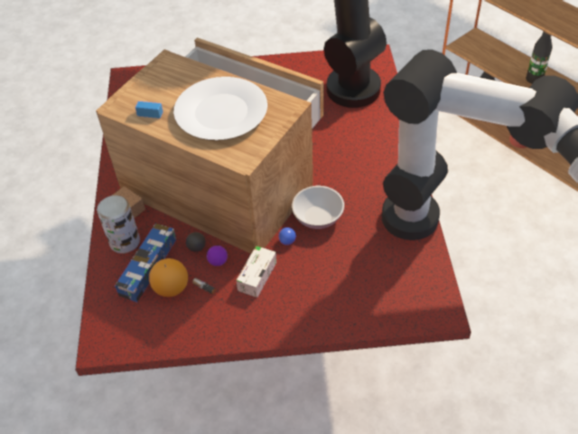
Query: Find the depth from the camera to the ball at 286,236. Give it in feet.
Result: about 5.1 feet
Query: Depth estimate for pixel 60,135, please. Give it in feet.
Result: about 9.3 feet
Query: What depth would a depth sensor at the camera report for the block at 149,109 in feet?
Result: about 4.8 feet
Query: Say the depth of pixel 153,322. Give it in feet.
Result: about 4.8 feet
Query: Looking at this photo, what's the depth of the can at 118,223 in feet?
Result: about 4.9 feet
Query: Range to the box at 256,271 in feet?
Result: about 4.9 feet
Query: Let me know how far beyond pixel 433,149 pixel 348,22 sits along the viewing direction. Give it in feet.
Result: about 0.9 feet
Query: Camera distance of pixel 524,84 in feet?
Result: about 8.2 feet
